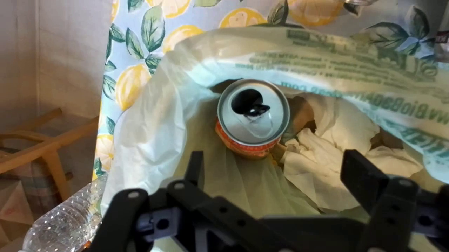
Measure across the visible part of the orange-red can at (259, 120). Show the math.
True size ≈ 5.0 cm
Edge pixels: (217, 106), (286, 129)
Apparent size = √((286 - 217)² + (129 - 106)²) = 73 px
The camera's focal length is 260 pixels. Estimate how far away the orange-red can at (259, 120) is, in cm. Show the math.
Distance from the camera = focal length · true size / apparent size = 260 · 5.0 / 73 = 17.8 cm
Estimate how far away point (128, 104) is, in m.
0.399
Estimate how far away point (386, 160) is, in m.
0.284
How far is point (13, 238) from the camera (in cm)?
98.1
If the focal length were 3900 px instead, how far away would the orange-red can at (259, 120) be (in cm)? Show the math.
Distance from the camera = focal length · true size / apparent size = 3900 · 5.0 / 73 = 267.1 cm
